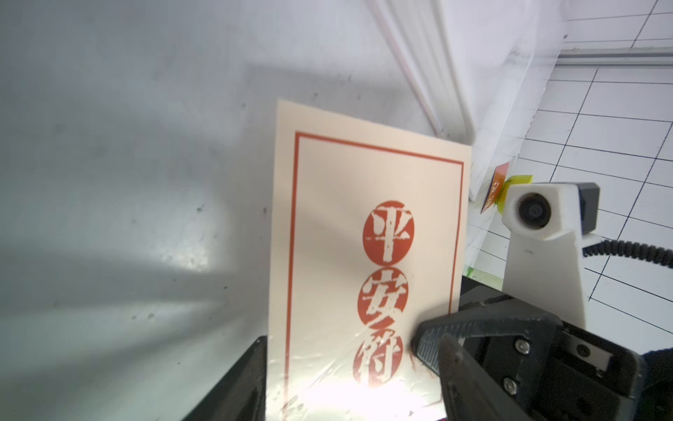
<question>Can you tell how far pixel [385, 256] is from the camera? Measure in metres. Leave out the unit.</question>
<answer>0.106</answer>
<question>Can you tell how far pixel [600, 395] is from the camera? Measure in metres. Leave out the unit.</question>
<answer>0.119</answer>
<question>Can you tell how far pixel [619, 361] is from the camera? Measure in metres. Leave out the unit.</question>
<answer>0.120</answer>
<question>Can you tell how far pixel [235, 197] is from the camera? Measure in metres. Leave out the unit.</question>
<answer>0.086</answer>
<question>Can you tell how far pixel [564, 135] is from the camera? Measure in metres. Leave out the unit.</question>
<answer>0.644</answer>
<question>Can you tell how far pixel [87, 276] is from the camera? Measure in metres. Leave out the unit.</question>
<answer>0.063</answer>
